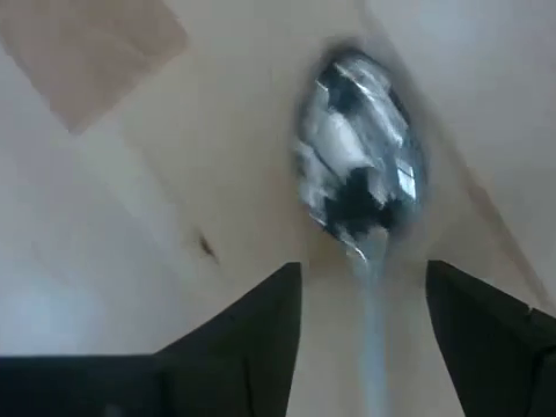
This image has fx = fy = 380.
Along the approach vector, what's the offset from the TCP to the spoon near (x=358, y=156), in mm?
6 mm
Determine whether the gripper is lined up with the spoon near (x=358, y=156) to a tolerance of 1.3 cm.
no
